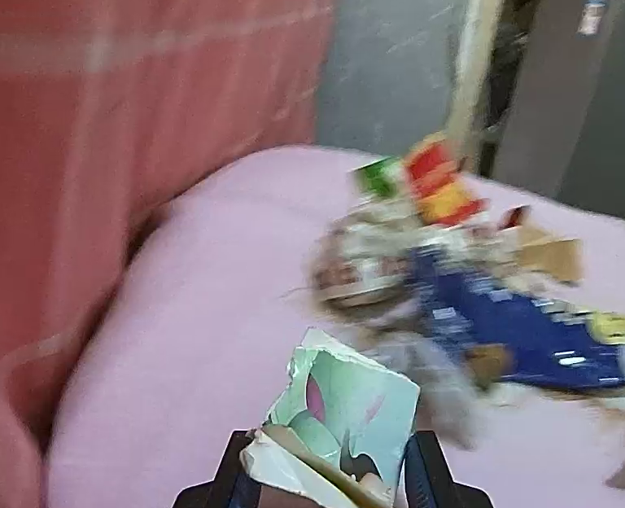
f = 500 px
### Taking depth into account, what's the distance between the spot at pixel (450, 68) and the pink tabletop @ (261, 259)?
Around 60.8 centimeters.

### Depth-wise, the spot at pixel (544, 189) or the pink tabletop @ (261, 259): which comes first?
The pink tabletop @ (261, 259).

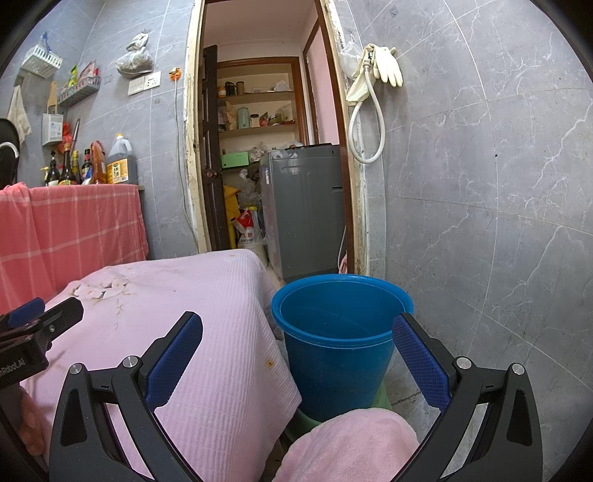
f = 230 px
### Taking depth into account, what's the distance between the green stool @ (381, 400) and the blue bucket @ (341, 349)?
Around 28.2 centimeters.

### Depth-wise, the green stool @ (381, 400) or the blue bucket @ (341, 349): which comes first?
The blue bucket.

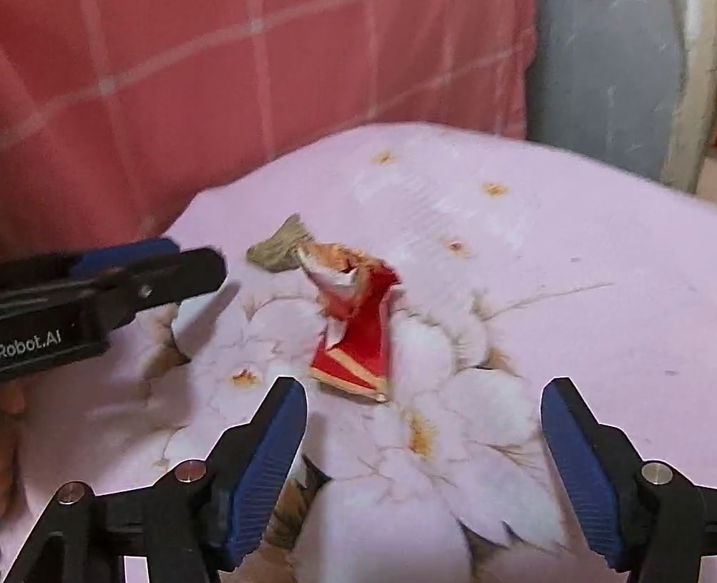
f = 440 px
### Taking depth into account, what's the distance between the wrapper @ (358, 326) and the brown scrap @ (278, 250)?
Around 6.9 centimeters.

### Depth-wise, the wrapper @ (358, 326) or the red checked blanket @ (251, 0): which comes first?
The wrapper.

